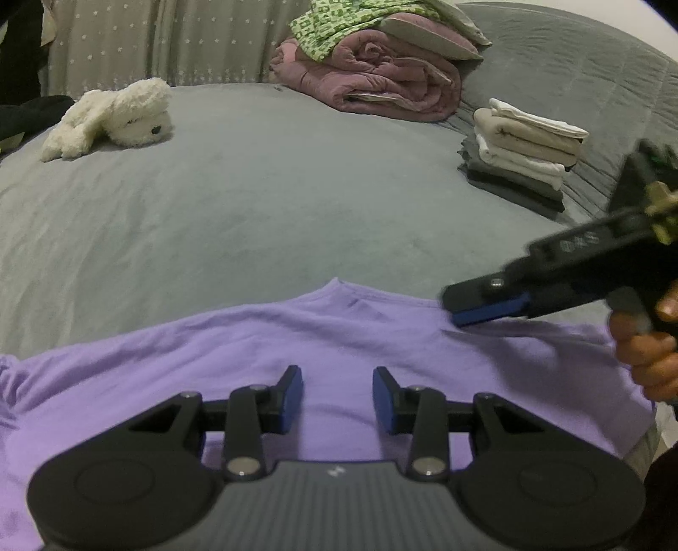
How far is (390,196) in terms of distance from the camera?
0.38m

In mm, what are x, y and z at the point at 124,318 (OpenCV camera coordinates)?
(-133, 13, 168)

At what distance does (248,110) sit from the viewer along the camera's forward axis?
2.187 feet

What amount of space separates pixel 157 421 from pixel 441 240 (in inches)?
12.16

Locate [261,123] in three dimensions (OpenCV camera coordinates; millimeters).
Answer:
(-155, -361, 571)

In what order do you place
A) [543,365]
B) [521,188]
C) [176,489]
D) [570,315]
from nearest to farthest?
[176,489] < [543,365] < [570,315] < [521,188]

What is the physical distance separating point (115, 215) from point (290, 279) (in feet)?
0.64

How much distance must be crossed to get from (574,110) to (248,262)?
99.2 cm

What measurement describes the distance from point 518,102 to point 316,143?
76.7cm

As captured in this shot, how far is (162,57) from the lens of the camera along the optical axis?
4.685 feet

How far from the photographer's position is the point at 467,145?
53.6cm

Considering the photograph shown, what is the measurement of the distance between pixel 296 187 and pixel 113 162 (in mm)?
282

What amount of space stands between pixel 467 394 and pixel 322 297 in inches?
4.37

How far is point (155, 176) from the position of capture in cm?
32.0

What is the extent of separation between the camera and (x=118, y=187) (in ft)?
0.94

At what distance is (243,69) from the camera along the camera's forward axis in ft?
5.82

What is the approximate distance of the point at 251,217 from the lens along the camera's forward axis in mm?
280

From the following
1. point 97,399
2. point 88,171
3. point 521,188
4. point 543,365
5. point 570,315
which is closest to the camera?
point 97,399

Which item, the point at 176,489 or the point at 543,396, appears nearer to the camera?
the point at 176,489

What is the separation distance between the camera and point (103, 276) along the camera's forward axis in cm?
18.8

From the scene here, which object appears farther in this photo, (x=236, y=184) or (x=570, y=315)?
(x=236, y=184)

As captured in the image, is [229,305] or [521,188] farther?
[521,188]

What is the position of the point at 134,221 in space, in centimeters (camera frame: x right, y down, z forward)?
(-18.7, -7.0, 24.4)
